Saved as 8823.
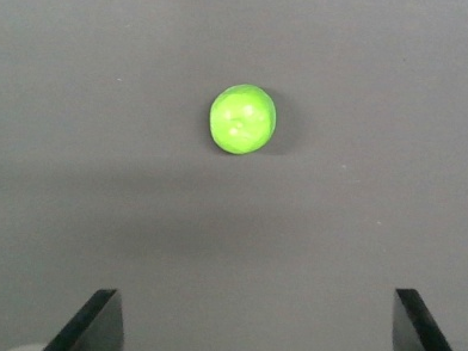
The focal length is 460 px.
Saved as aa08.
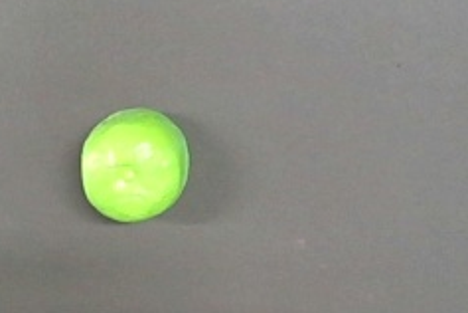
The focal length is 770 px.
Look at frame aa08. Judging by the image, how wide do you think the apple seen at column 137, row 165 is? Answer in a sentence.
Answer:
The true width of the apple seen at column 137, row 165 is 7.5 cm.
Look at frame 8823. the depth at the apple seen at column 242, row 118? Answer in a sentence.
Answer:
Looking through the camera, the apple seen at column 242, row 118 is about 49.1 cm away.
